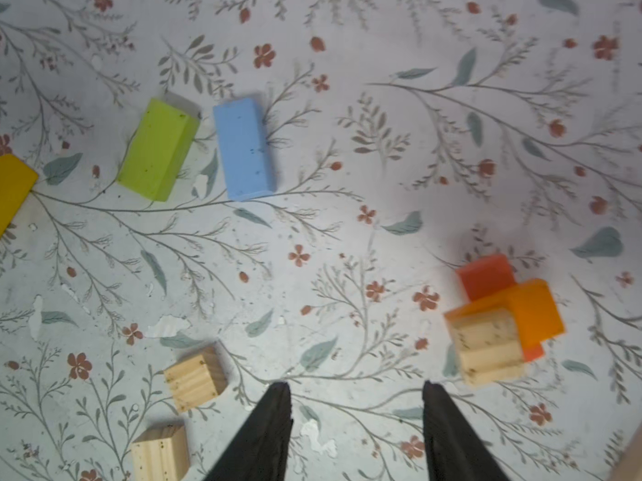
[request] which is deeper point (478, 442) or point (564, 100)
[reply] point (564, 100)
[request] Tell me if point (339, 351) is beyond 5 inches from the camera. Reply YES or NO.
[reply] YES
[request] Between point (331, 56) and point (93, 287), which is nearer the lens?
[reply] point (331, 56)
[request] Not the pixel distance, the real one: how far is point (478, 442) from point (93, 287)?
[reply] approximately 10.6 inches
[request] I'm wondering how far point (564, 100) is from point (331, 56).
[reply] approximately 6.5 inches
